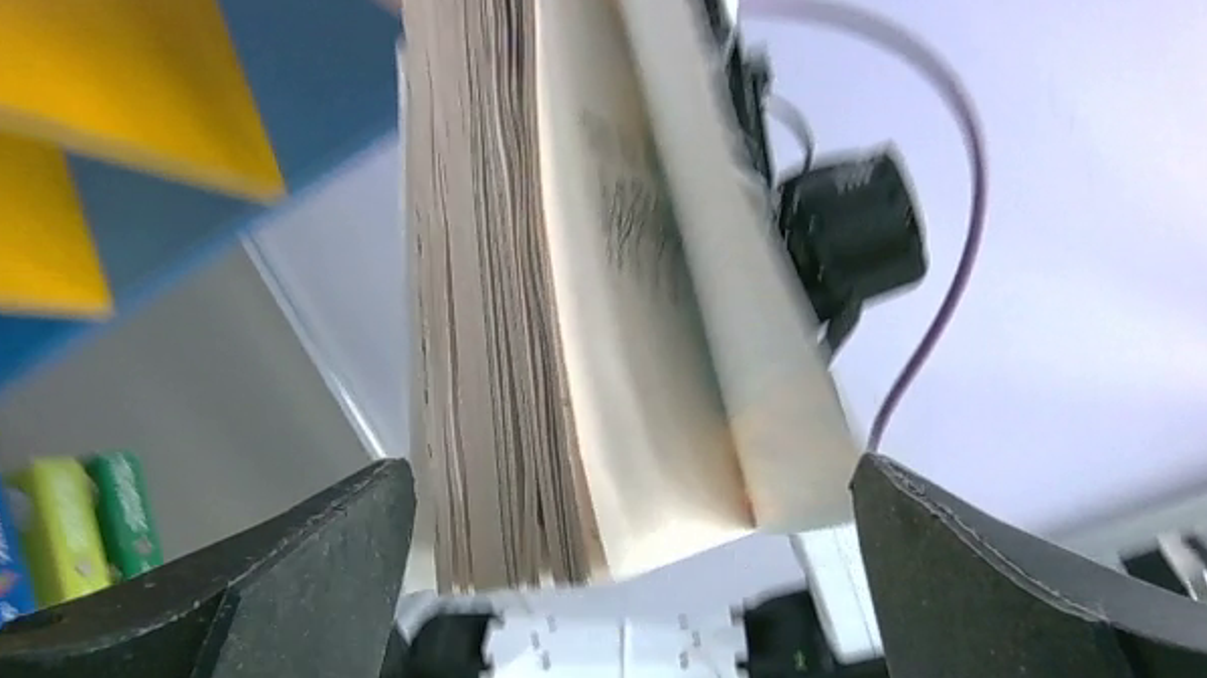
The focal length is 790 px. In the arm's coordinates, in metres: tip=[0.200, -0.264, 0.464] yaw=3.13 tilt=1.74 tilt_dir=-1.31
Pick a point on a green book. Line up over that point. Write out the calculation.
Green book: pixel (128, 533)
Where the gripper would land: below the picture
Offset right in the picture ≈ 0.018 m
Offset up in the picture ≈ 0.180 m
Picture right, in the arm's axes = (cos(yaw), sin(yaw)) = (cos(3.13), sin(3.13)) = (-1.000, 0.012)
Picture up, in the arm's axes = (-sin(yaw), cos(yaw)) = (-0.012, -1.000)
Move = offset right × picture right + offset up × picture up = 0.018 × (-1.000, 0.012) + 0.180 × (-0.012, -1.000) = (-0.020, -0.180) m
Target = tip + move = (0.200, -0.264) + (-0.020, -0.180) = (0.180, -0.444) m
Length of the move = √((-0.020)² + (-0.180)²) = 0.181 m
Lined up before the move (within 0.02 m)? 0.181 ≥ 0.02, so no
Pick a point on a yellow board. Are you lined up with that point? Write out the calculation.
Yellow board: pixel (101, 57)
Where the gripper would land: below the picture
Offset right in the picture ≈ -0.152 m
Offset up in the picture ≈ 0.224 m
Picture right, in the arm's axes = (cos(yaw), sin(yaw)) = (cos(3.13), sin(3.13)) = (-1.000, 0.012)
Picture up, in the arm's axes = (-sin(yaw), cos(yaw)) = (-0.012, -1.000)
Move = offset right × picture right + offset up × picture up = -0.152 × (-1.000, 0.012) + 0.224 × (-0.012, -1.000) = (0.149, -0.226) m
Target = tip + move = (0.200, -0.264) + (0.149, -0.226) = (0.349, -0.490) m
Length of the move = √(0.149² + (-0.226)²) = 0.271 m
Lined up (within 0.02 m)? 0.271 ≥ 0.02, so no
